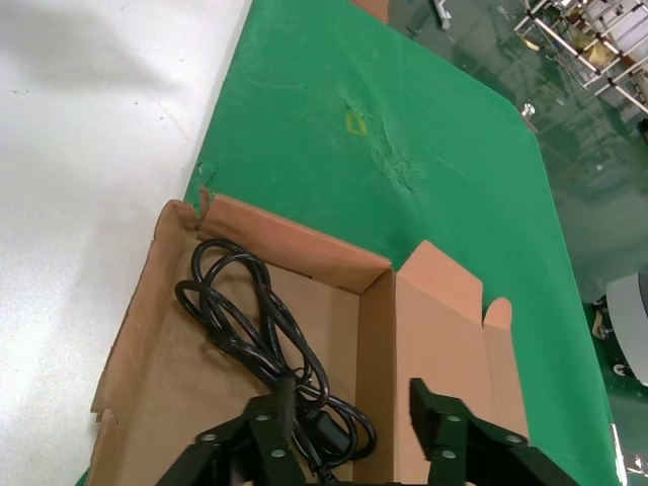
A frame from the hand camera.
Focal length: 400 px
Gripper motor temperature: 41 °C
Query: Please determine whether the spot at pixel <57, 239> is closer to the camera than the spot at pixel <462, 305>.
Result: yes
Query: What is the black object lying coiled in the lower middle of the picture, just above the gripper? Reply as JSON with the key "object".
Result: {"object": "cable"}
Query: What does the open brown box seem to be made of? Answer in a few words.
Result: Brown cardboard
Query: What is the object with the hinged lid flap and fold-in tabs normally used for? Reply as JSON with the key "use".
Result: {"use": "storing or shipping items"}
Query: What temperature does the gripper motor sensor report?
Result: The gripper motor sensor reports 41 °C.
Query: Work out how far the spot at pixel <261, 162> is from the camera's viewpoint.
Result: 42.1 centimeters
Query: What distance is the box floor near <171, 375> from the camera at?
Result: 28.8 centimeters
